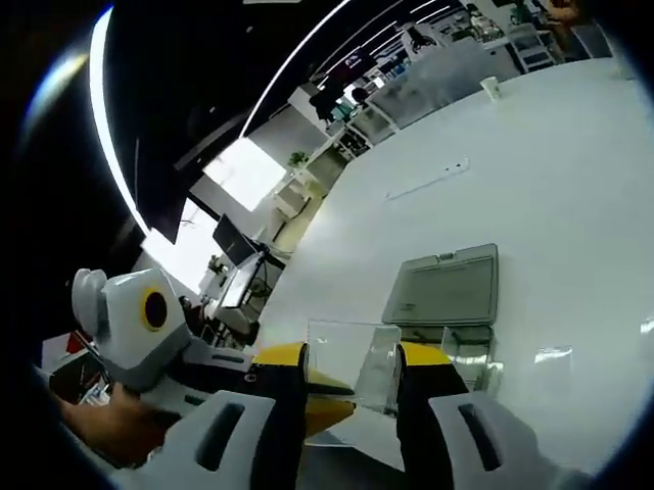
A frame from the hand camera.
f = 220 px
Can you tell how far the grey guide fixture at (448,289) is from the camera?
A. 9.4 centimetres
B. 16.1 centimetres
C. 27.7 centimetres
C
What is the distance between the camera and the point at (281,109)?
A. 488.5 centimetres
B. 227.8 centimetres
A
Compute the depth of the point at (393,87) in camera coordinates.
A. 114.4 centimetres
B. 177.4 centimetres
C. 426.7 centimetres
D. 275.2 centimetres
A
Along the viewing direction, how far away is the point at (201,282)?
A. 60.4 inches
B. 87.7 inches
B
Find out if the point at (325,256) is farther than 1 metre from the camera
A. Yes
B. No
B
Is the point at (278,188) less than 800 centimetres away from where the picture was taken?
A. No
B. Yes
B
